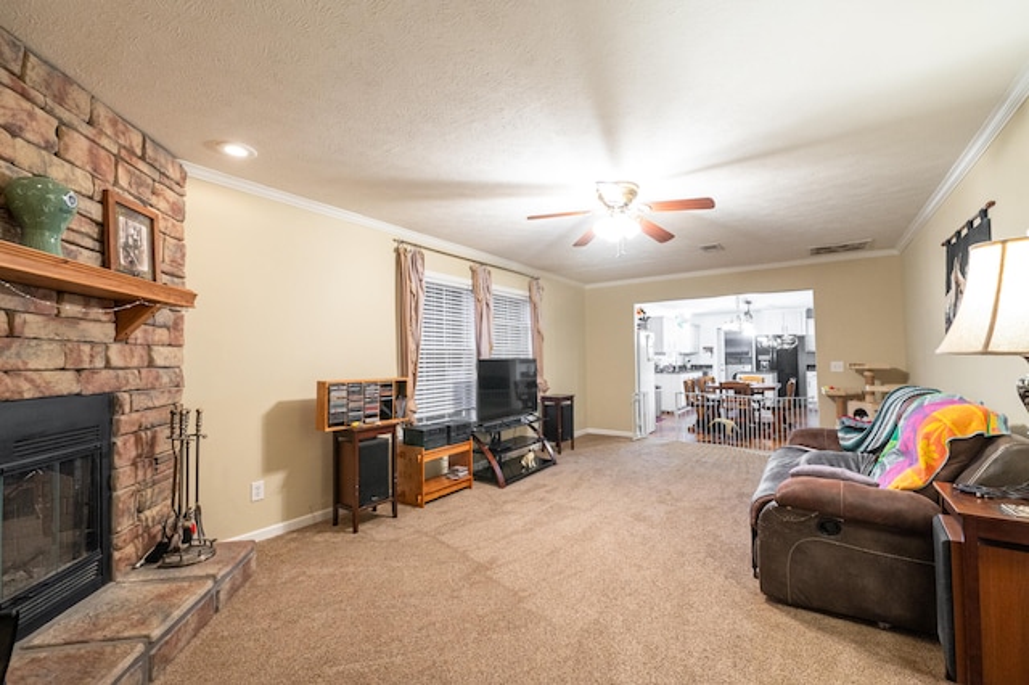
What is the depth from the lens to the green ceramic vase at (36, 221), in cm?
174.9
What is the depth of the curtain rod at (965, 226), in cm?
275.6
